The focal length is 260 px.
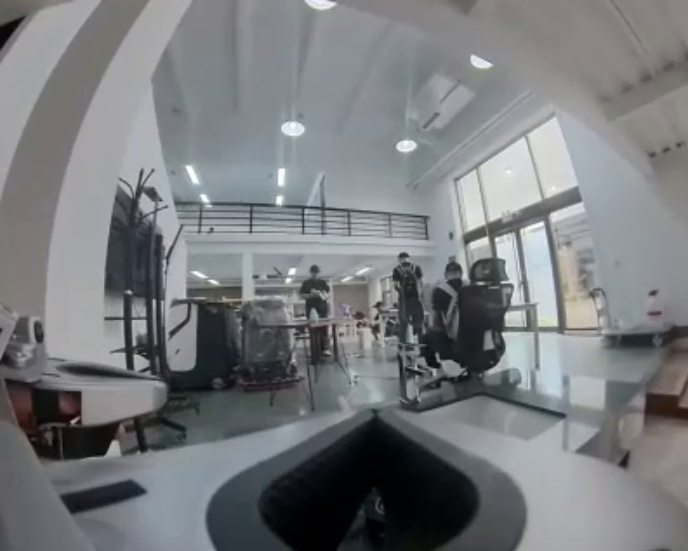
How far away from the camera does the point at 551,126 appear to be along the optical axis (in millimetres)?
3329

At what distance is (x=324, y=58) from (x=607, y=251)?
5.214 m

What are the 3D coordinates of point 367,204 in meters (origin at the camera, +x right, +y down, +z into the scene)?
(0.527, -1.660, 5.954)

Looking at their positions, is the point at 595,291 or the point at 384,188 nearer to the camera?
the point at 595,291

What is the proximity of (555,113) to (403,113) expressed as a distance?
2.820 metres

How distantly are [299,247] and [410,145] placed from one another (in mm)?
3170

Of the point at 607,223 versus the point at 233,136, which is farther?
the point at 233,136

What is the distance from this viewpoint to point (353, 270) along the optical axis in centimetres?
576.1

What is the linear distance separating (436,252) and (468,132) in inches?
107.96

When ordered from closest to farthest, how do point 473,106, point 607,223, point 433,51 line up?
point 607,223 → point 433,51 → point 473,106

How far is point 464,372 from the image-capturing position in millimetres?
1890

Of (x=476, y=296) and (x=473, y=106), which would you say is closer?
(x=476, y=296)

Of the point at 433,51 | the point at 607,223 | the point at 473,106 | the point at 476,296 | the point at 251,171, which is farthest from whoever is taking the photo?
the point at 251,171

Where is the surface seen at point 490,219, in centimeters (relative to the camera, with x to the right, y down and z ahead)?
(294.7, -114.5, 473.5)

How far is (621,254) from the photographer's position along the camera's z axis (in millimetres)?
2433

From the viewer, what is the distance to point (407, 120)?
15.781 feet

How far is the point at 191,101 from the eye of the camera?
12.459 feet

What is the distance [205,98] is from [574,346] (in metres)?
6.751

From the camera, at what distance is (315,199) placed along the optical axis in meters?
6.125

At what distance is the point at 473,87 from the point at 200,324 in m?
5.705

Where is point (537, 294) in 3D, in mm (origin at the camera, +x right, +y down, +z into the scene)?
(3358, 335, 3831)

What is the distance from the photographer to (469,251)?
17.182 feet

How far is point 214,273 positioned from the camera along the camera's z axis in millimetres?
5006
